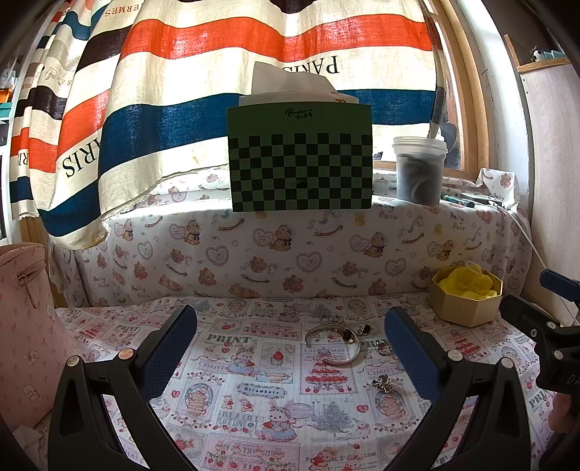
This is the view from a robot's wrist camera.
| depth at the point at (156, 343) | 69 mm |
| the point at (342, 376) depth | 188 mm |
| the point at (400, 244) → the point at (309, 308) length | 164 mm |
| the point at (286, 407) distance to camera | 155 mm |
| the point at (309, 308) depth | 308 mm |
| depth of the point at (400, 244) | 302 mm |
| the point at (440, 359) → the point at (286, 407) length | 151 mm |
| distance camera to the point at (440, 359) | 58 mm |
